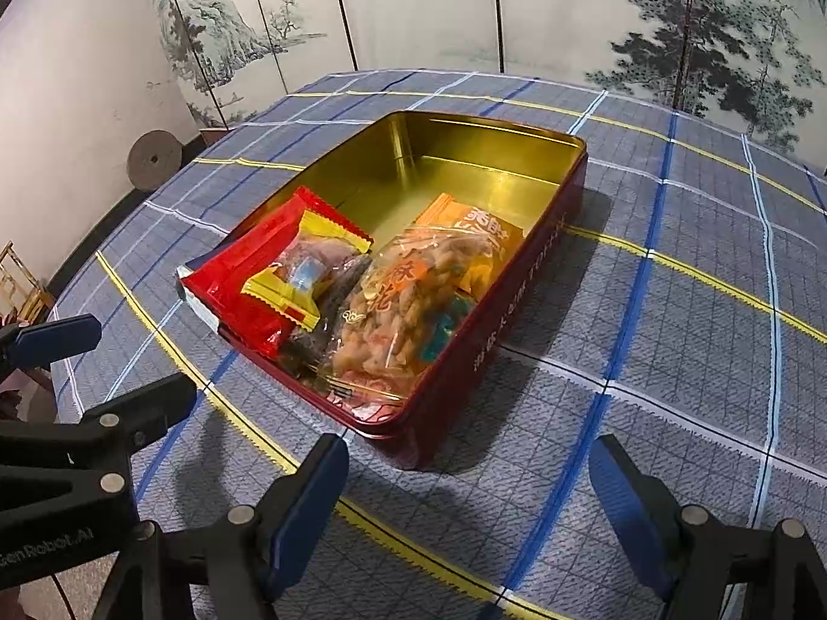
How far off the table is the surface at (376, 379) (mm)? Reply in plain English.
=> It's 37 millimetres up.
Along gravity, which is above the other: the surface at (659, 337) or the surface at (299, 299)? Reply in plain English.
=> It's the surface at (299, 299).
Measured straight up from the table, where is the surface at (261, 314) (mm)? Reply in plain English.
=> It's 50 millimetres up.
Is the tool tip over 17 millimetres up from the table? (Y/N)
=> Y
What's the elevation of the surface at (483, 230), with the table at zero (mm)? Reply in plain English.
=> Its height is 34 millimetres.
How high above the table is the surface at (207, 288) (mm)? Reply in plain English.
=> Its height is 68 millimetres.
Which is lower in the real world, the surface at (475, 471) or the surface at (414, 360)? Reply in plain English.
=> It's the surface at (475, 471).
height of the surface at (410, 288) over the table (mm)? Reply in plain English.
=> It's 52 millimetres up.
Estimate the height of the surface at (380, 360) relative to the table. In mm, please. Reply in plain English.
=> Its height is 43 millimetres.
